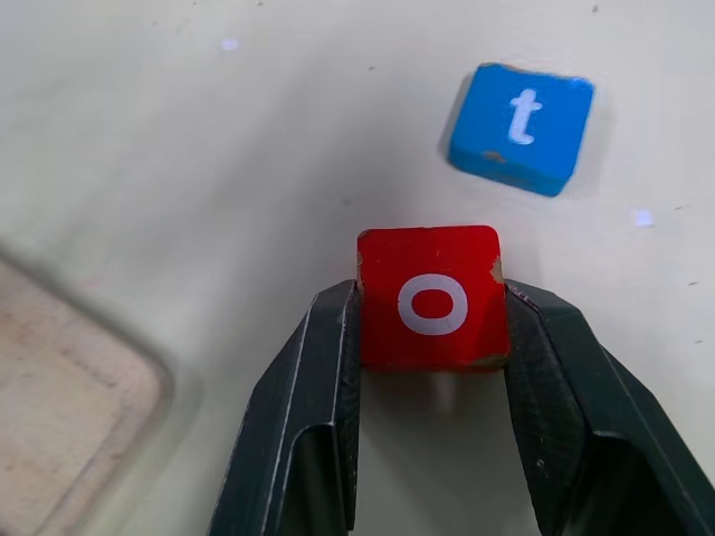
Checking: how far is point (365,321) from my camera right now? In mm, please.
97 millimetres
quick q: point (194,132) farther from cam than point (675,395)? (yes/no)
yes
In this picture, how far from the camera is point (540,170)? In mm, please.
110 millimetres
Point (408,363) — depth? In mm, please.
92 millimetres
